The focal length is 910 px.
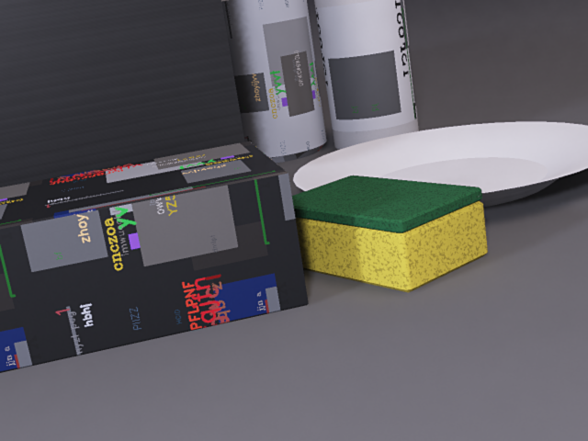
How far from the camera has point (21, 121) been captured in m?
0.515

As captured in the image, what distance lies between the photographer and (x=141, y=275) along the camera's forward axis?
379 millimetres

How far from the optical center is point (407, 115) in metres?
0.714

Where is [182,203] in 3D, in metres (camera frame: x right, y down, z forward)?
(-0.046, -0.007, 0.376)

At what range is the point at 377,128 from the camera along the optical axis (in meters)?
0.706

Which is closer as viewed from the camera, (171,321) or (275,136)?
(171,321)

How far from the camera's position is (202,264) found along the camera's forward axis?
15.09 inches

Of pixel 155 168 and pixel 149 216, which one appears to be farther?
pixel 155 168

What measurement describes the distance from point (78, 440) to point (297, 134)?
0.432 meters

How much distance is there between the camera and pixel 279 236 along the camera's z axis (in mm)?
388

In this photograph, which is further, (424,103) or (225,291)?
(424,103)

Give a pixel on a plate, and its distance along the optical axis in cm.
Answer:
(463, 158), 61.3 cm

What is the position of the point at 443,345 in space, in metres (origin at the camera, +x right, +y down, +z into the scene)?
(0.055, 0.046, 0.336)

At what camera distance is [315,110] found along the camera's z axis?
2.356 ft

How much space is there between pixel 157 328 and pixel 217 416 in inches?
3.38

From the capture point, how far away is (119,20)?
52.3 centimetres

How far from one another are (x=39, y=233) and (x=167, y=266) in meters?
0.053

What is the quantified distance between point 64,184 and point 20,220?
6.4 centimetres
